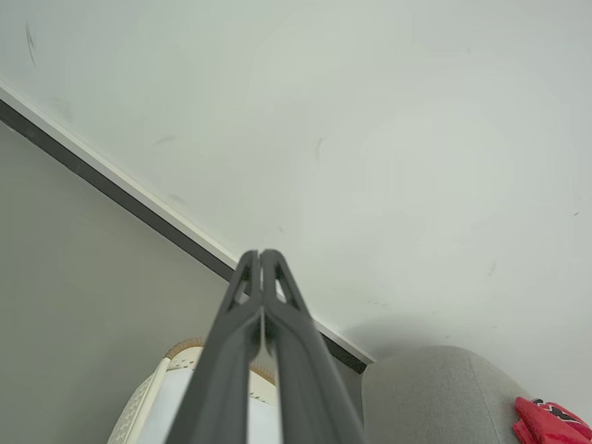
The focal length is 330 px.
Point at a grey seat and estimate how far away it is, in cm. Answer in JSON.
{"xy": [438, 396], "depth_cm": 56.4}
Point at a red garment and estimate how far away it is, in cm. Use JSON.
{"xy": [559, 440], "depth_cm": 44.4}
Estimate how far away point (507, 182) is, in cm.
54.1
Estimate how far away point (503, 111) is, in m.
0.480
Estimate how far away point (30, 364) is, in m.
0.440
